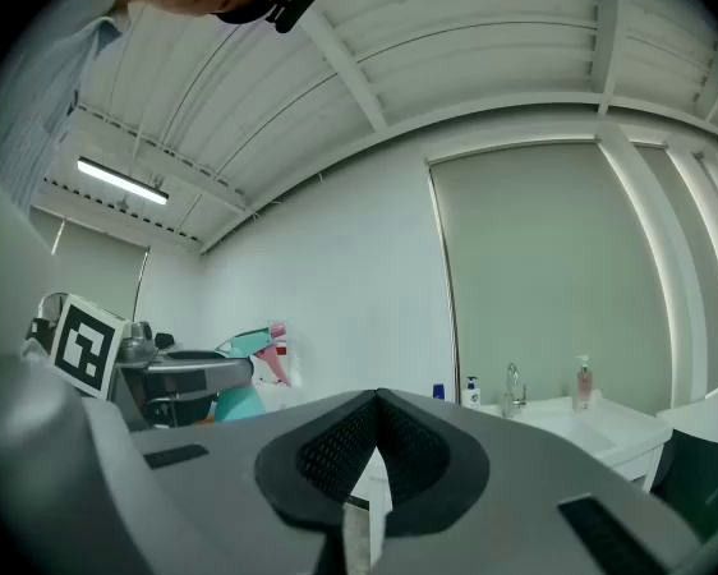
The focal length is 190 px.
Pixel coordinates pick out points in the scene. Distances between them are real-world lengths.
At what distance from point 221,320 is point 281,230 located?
1509 mm

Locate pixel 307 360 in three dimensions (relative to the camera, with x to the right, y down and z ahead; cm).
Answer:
(-39.1, 54.2, 136.7)

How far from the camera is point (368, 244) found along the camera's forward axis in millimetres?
1310

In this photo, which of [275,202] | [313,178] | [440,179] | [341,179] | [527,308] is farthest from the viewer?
[275,202]

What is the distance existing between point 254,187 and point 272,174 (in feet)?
1.11

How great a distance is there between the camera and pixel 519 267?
0.91m

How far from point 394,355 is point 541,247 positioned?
43.32 inches

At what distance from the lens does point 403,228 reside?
1.20 meters

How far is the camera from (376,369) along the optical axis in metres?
1.07

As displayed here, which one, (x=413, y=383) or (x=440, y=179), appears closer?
(x=413, y=383)

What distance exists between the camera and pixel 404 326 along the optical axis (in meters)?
1.04

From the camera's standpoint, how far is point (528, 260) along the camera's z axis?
88.5 cm

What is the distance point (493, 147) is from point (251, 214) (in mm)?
2695

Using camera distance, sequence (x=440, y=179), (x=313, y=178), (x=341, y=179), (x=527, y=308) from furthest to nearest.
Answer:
(x=313, y=178)
(x=341, y=179)
(x=440, y=179)
(x=527, y=308)

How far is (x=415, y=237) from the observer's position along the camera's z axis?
1.14 metres

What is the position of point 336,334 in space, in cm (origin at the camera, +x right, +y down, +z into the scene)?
(-15.3, 31.4, 128.0)

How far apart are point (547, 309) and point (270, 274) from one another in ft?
7.35

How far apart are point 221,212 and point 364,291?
2.58 meters

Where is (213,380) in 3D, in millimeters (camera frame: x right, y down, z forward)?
(-145, 89, 158)

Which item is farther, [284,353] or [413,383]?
[284,353]

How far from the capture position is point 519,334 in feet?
2.73

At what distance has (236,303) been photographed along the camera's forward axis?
2158 millimetres
